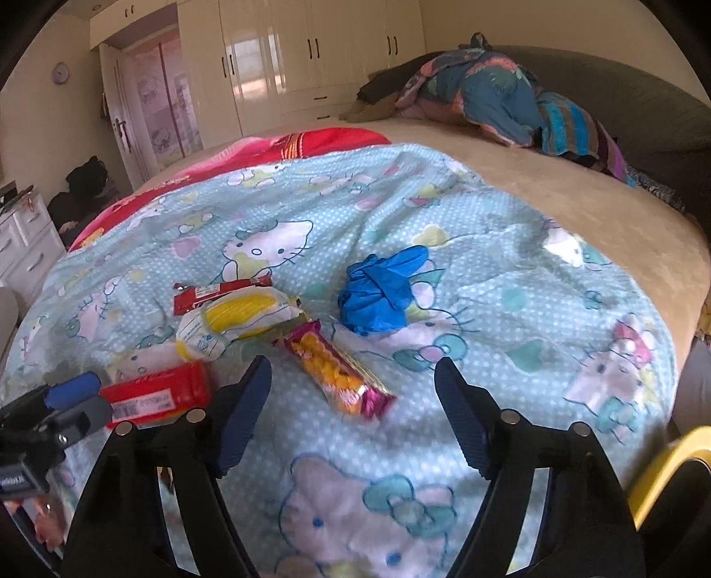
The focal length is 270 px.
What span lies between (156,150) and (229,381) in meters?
3.736

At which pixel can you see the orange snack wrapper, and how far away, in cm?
[339, 371], 13.7 cm

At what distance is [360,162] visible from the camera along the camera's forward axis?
0.440m

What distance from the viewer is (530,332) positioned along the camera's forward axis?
15.8cm

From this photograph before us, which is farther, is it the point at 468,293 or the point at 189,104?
the point at 189,104

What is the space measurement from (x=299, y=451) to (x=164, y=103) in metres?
3.739

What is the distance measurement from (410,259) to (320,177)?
0.288 m

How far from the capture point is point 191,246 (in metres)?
0.267

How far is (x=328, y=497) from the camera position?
0.327 ft

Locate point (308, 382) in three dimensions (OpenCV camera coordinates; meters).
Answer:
(-0.025, 0.050, 0.144)

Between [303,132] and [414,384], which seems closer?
[414,384]

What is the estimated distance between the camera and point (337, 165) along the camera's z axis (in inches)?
17.37

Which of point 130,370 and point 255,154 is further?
point 255,154

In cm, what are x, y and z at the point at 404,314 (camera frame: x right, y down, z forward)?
(3.6, 1.6, 19.2)

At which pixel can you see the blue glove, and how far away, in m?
(380, 289), 0.191 m

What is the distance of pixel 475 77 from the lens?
0.622 m

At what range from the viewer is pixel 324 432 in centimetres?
12.3

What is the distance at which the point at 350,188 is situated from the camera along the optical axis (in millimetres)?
362

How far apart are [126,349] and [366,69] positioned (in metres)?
2.910
